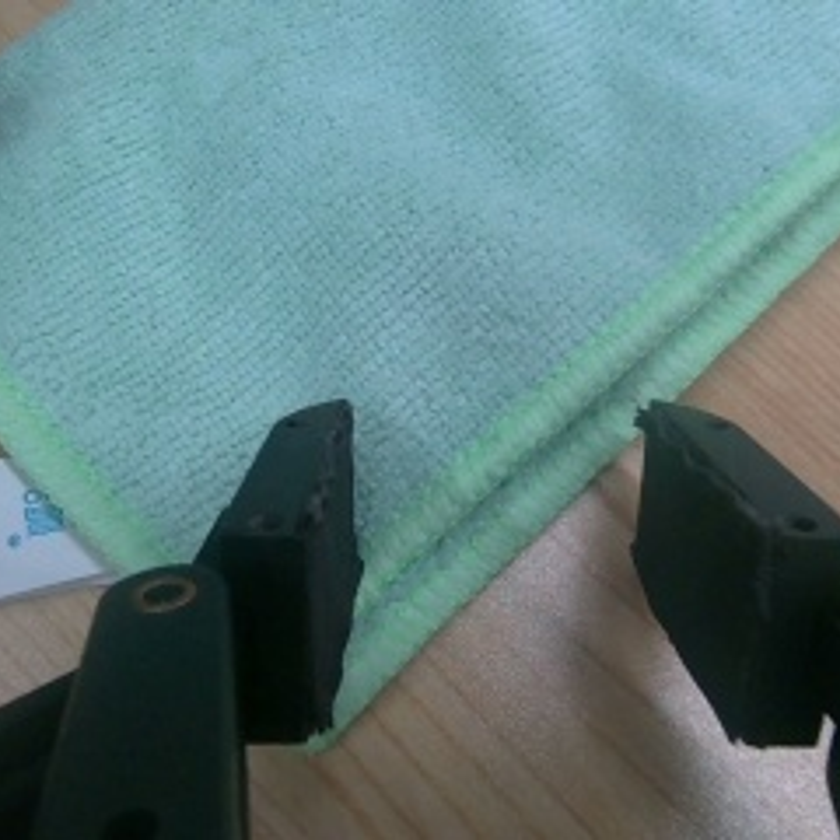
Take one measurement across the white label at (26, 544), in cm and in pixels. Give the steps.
Actual span ~ 1.9 cm
Opposite edges: (11, 471), (36, 591)
Span in the image = sqrt((36 - 11)**2 + (591 - 471)**2) = 123 px
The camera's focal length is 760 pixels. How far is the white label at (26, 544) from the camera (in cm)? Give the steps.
Depth = focal length * actual span / span in the image = 760 * 1.9 / 123 = 11.7 cm
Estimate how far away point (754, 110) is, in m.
0.14
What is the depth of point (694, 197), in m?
0.13
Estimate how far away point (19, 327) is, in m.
0.11
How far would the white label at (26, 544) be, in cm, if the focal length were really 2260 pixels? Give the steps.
Depth = focal length * actual span / span in the image = 2260 * 1.9 / 123 = 34.9 cm
